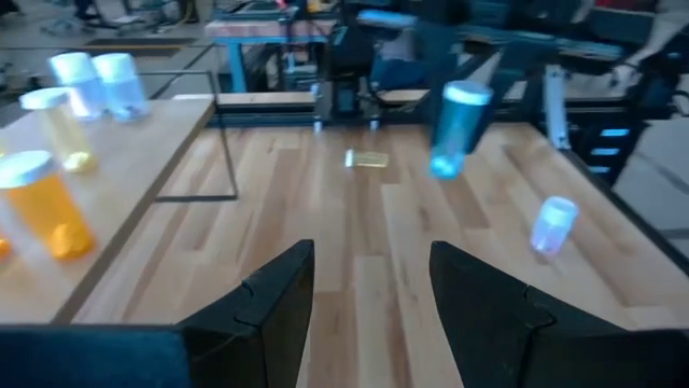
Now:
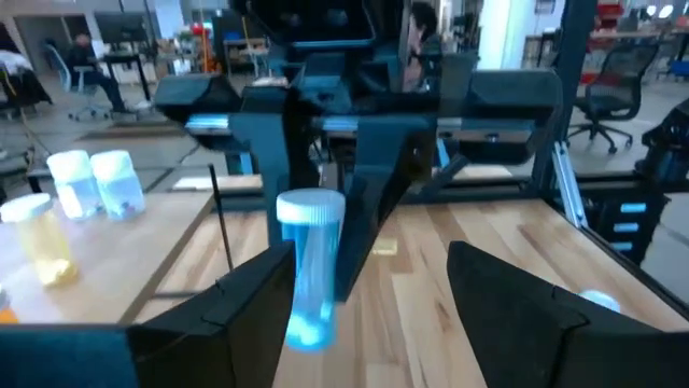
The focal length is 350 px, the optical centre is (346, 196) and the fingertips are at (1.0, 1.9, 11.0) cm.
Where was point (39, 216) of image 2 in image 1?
[57, 107]
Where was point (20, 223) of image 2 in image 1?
[42, 111]
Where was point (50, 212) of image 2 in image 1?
[65, 107]
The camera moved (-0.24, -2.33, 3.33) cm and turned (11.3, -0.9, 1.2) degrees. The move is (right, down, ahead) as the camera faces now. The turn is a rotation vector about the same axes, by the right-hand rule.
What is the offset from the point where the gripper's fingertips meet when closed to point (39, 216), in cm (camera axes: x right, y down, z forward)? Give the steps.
Match in image 1: (57, 107)
Lens distortion: small
Without the rotation = (57, 107) rotated by (-11.3, 0.9, -1.2) degrees = (73, 184)
Disparity in x = 73 - 39 = 34 px
Pixels from centre = 73 - 346 = -273 px
Depth = (focal length * move right - pixels from centre * move ahead) / disparity = (350 * (-0.24) - (-273) * 3.33) / 34 = (-84 - (-909.09)) / 34 = 825.09 / 34 = 24.3 cm
Right of the camera ~ -21.7 cm
Down from the camera ~ 1.4 cm
Offset = (right, down, depth) - fingertips = (-21.7, 1.4, 24.3) - (1.0, 1.9, 11.0) = (-22.7, -0.5, 13.3) cm
Would closing now pinch that exact spot? no
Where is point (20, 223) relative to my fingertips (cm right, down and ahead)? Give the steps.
Match in image 1: (42, 111)
Lens distortion: small
Without the rotation = (42, 111) rotated by (-11.3, 0.9, -1.2) degrees = (58, 188)
Disparity in x = 58 - 20 = 38 px
Pixels from centre = 58 - 346 = -288 px
Depth = (focal length * move right - pixels from centre * move ahead) / disparity = (350 * (-0.24) - (-288) * 3.33) / 38 = (-84 - (-959.04)) / 38 = 875.04 / 38 = 23.0 cm
Right of the camera ~ -21.7 cm
Down from the camera ~ 1.8 cm
Offset = (right, down, depth) - fingertips = (-21.7, 1.8, 23.0) - (1.0, 1.9, 11.0) = (-22.7, -0.1, 12.0) cm
Would closing now pinch that exact spot? no
